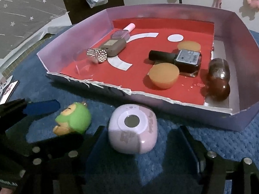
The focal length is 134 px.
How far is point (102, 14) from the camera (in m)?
0.29
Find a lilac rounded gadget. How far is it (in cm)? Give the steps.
Pixel: (133, 132)
Edges: (107, 129), (157, 129)
Size in the image = 157 - 107 = 50 px
Real size ≈ 4.4 cm
Depth = focal length × real size / size in the image = 134 × 4.4 / 50 = 11.8 cm
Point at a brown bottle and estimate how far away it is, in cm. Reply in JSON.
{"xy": [217, 77], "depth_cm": 13.7}
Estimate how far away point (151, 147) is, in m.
0.10
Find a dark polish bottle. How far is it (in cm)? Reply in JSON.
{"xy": [181, 58], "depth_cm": 16.6}
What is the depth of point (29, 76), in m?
0.28
